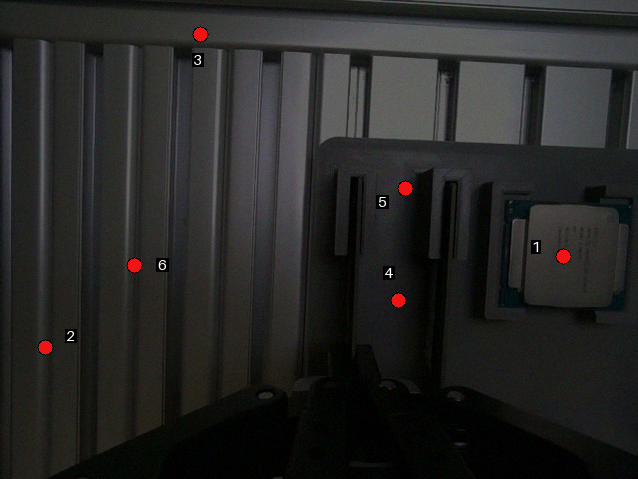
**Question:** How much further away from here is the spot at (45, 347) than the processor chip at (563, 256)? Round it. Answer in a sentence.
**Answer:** The camera's distance to the spot at (45, 347) is greater than its distance to the processor chip at (563, 256) by 1 inch.

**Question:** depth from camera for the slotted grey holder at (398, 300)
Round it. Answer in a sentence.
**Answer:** The z-distance from the camera to the slotted grey holder at (398, 300) is 7 inches.

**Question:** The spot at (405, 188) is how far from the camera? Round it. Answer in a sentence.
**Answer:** The spot at (405, 188) appears at a camera distance of 7 inches.

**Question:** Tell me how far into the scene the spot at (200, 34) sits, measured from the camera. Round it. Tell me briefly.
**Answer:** The camera depth at the spot at (200, 34) is 7 inches.

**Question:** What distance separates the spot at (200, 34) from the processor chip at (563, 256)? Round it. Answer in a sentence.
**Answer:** The vector from the spot at (200, 34) to the processor chip at (563, 256) has a length of 7 inches.

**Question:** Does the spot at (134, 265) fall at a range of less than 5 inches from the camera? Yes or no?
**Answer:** No

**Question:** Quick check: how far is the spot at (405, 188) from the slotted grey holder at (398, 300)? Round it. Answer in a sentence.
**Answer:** distance from the spot at (405, 188) to the slotted grey holder at (398, 300) is roughly 2 inches

